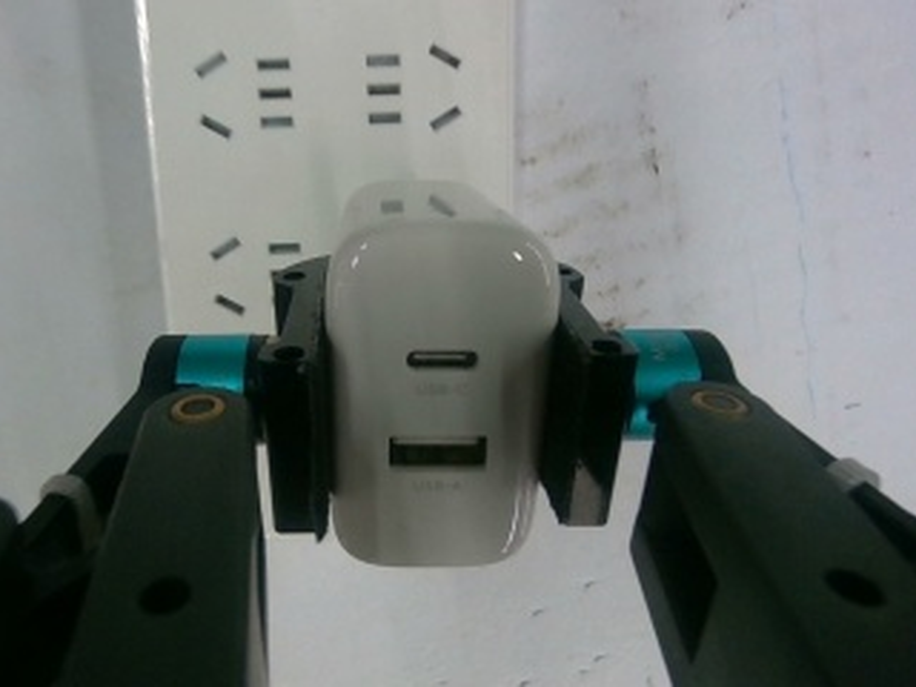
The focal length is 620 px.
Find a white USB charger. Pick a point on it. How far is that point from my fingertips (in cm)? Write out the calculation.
Where the fingertips would meet: pixel (420, 379), depth ≈ 11.2 cm
White USB charger: pixel (439, 402), depth ≈ 9.0 cm
Ahead = object depth - fingertip depth = 9.0 - 11.2 = -2.2 cm
Right of the fingertips ≈ 0.1 cm
Down from the fingertips ≈ 0.2 cm
Total distance = √(ahead² + right² + down²) = √((-2.2)² + 0.1² + 0.2²) = 2.2 cm
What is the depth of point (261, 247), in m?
0.150
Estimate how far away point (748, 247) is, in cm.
18.3
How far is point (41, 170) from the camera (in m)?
0.174
